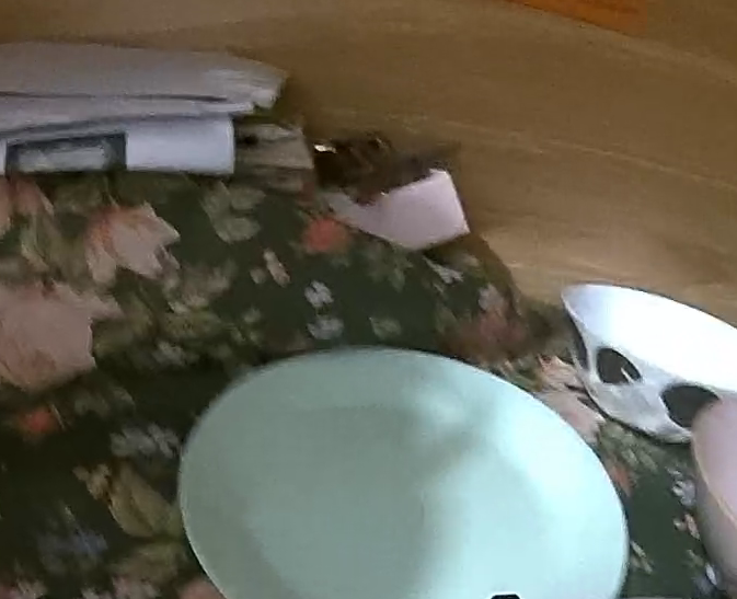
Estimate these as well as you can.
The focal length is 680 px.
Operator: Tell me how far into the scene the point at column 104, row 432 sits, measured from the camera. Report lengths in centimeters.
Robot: 27.4
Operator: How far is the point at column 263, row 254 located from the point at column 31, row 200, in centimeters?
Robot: 9.7
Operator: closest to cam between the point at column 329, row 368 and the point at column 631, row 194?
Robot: point at column 329, row 368
